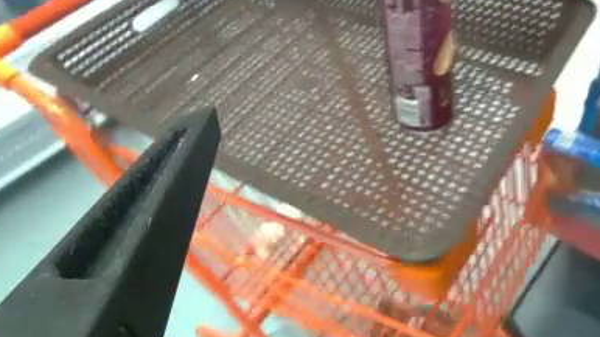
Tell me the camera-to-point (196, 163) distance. roughly 0.12 m
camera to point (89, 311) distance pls roughly 0.08 m
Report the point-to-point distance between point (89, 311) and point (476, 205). roughly 0.32 m
